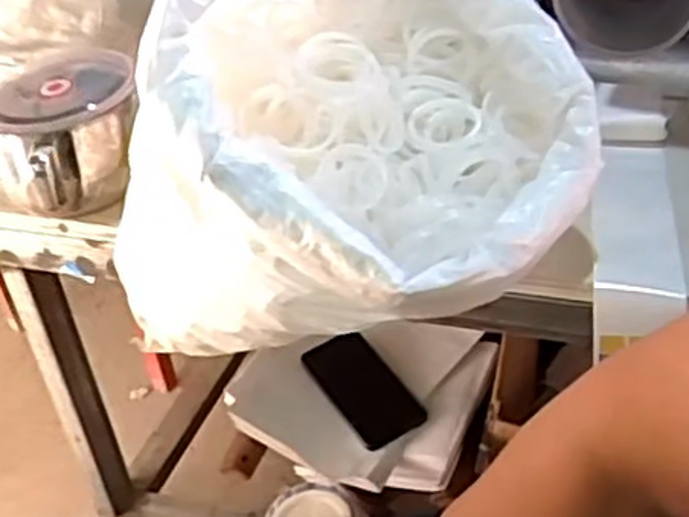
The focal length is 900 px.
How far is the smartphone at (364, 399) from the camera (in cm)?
100.1
